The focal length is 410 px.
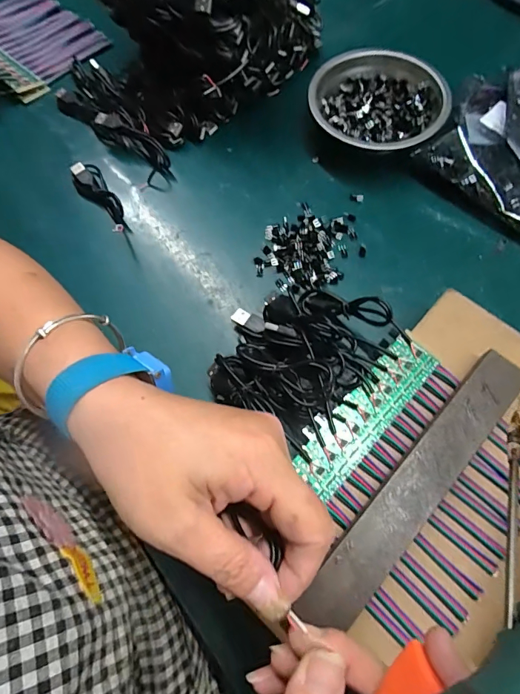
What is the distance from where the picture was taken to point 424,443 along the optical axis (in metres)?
0.256

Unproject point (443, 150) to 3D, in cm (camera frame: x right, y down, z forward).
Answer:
(16.7, -17.9, 37.6)

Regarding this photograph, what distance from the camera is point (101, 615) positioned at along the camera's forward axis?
8.67 inches

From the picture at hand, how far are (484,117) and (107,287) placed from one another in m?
0.374

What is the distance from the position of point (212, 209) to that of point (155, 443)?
0.286 meters

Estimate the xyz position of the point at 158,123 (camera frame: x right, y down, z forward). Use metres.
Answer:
(-0.102, -0.224, 0.413)

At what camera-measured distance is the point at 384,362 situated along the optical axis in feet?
0.950

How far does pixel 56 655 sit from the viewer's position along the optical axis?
186 millimetres

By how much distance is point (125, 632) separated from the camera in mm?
232

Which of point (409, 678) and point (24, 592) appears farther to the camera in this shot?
point (24, 592)

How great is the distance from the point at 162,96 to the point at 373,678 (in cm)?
47.2

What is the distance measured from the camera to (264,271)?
0.367 m

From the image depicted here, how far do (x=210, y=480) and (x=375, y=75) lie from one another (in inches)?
17.87

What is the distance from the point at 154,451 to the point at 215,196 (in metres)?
0.301

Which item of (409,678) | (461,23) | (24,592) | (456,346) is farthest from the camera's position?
(461,23)

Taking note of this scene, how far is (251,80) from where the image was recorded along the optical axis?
41.7 centimetres

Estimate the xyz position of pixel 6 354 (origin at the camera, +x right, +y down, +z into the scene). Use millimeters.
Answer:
(-146, 4, 237)

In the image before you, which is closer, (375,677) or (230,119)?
(375,677)

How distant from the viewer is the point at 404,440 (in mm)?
271

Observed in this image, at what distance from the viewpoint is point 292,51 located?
435mm

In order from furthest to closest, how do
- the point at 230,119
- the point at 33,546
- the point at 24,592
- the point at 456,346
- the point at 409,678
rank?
1. the point at 230,119
2. the point at 456,346
3. the point at 33,546
4. the point at 24,592
5. the point at 409,678

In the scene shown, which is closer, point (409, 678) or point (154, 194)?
point (409, 678)

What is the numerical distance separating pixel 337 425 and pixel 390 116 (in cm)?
32.7
